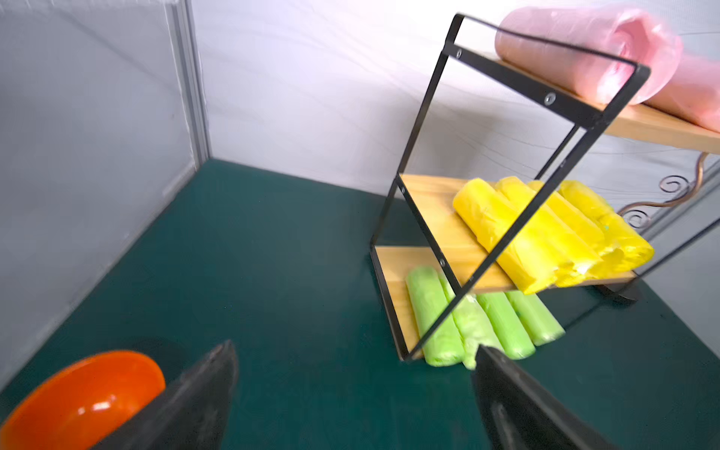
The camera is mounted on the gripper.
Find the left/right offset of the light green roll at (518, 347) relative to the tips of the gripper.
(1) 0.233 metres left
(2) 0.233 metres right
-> (2)
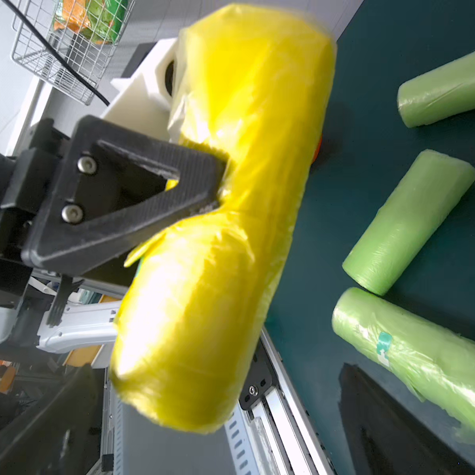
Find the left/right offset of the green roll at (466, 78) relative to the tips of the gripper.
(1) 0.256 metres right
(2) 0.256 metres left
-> (1)
